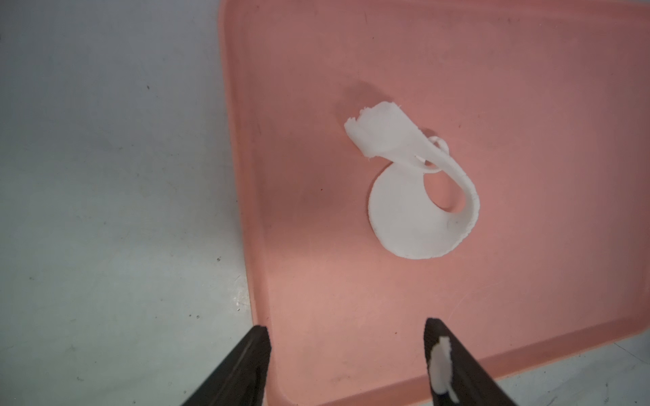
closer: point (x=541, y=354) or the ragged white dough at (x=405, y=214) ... the ragged white dough at (x=405, y=214)
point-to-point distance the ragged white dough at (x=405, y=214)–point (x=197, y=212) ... 5.2 inches
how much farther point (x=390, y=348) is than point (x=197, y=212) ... 1.5 inches
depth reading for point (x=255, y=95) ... 5.1 inches
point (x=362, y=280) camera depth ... 6.3 inches
